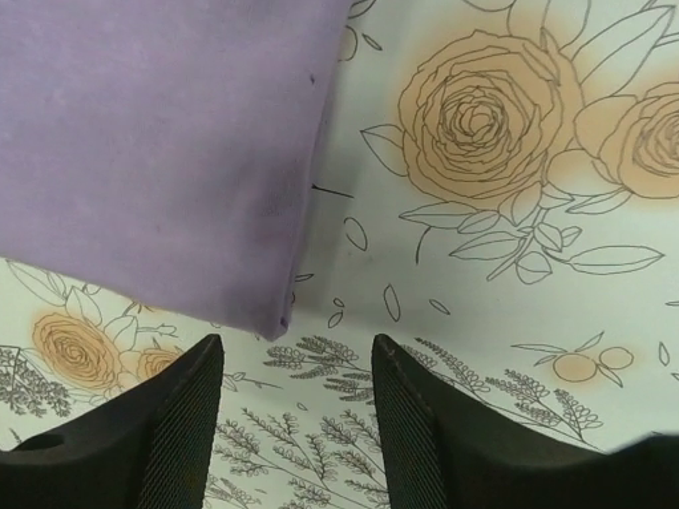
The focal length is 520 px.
Q1. What lateral offset do the fingertips have to make up to be aligned with the purple fabric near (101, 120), in cm? A rough figure will do. Just the number. Count left as positive.
A1. +5

Q2. Ignoring left-right and up-down, how far ahead of the fingers along the tool axis is the purple fabric, in cm? A rough figure will do. Just the number.
A2. 4

